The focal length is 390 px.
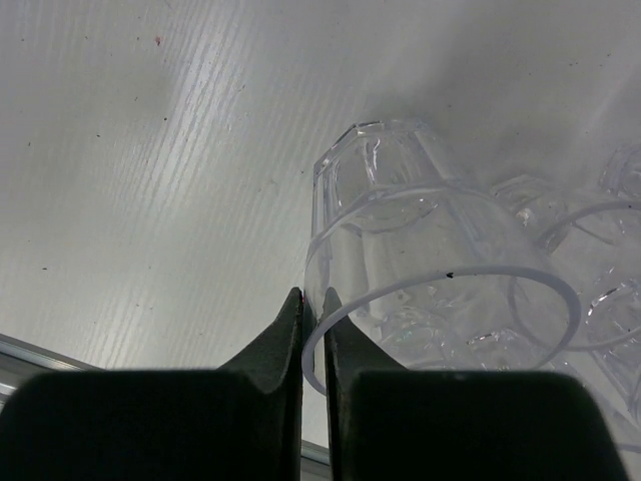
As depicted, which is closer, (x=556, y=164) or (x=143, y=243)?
(x=556, y=164)

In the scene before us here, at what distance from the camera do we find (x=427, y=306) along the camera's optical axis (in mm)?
212

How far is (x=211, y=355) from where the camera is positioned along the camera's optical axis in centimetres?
25.1

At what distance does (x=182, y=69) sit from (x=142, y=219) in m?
0.082

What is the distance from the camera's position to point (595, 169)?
19.8 cm

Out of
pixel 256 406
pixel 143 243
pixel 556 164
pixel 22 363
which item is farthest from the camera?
pixel 22 363

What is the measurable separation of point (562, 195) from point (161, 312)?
0.236 meters

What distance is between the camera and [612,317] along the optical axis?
0.733 feet

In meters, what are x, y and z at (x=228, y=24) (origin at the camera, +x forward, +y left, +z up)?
(0.175, 0.040, 0.098)

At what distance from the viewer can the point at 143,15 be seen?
174 millimetres

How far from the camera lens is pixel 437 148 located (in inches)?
7.50

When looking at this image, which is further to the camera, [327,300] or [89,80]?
[89,80]

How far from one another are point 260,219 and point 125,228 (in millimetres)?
76

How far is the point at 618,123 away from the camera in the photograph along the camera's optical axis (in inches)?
7.44

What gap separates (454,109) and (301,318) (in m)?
0.133

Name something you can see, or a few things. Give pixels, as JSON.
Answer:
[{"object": "clear cup", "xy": [402, 231]}]

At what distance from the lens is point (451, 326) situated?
214 mm

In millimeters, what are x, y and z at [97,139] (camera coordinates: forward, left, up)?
(196, 112, 51)
